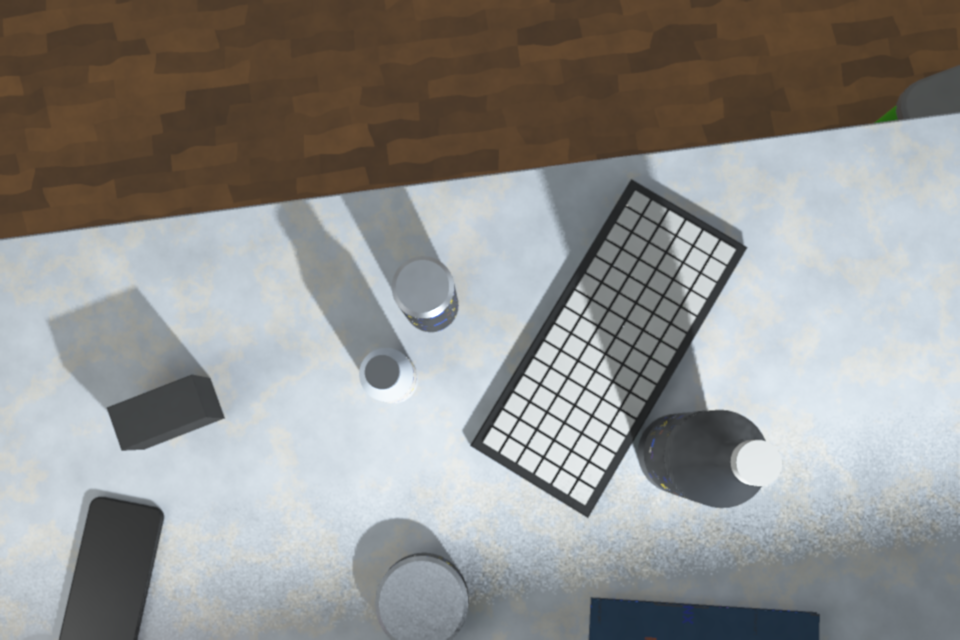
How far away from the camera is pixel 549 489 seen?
967 mm

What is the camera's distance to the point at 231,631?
0.970 meters

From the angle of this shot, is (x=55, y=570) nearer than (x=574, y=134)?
Yes

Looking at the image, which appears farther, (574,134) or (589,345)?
(574,134)

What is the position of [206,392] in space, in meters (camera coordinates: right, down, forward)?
(-0.254, 0.067, 0.958)

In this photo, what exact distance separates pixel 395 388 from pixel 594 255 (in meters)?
0.237

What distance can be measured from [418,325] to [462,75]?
111.9 centimetres

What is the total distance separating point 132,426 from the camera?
3.041ft

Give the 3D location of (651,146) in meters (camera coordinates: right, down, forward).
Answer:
(0.322, -0.326, 1.939)

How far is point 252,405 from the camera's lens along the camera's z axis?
99.2 cm

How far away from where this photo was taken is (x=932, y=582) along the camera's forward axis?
96.8 centimetres

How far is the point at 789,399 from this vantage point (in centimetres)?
98.8

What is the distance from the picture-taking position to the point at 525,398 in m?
0.976

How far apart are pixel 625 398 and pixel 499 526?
170 millimetres

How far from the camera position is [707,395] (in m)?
0.989

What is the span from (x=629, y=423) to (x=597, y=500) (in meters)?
0.078
